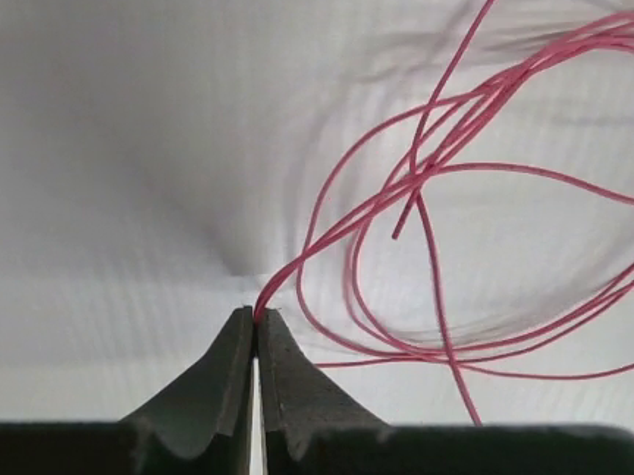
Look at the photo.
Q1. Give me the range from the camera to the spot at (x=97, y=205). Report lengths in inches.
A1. approximately 5.4 inches

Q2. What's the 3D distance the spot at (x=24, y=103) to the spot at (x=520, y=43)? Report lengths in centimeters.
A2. approximately 10.9 centimeters

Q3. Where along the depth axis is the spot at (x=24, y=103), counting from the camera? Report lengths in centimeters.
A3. approximately 12.1 centimeters

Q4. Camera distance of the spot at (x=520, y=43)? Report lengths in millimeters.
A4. approximately 132 millimeters

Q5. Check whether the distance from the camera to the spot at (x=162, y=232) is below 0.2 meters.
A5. yes

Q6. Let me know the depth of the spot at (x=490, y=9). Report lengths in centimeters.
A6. approximately 12.7 centimeters

